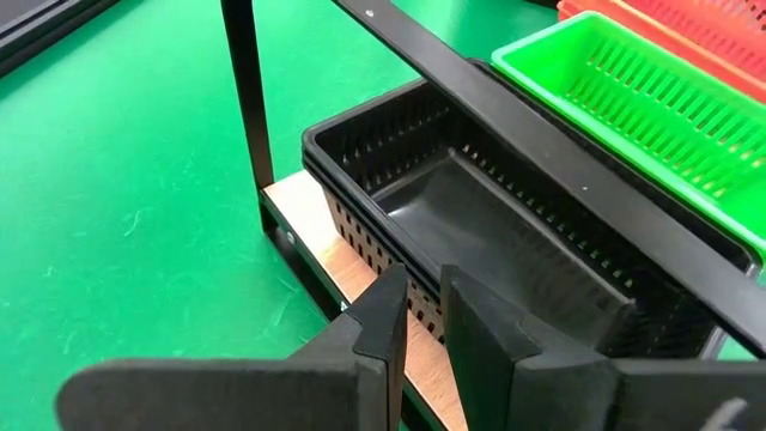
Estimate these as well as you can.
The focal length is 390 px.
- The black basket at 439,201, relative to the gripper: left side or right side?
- In this image, the black basket at 439,201 sits on the gripper's right.
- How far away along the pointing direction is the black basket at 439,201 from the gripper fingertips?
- Counting only the direction the gripper points, the black basket at 439,201 is ahead of the jaw tips by 9.7 centimetres.
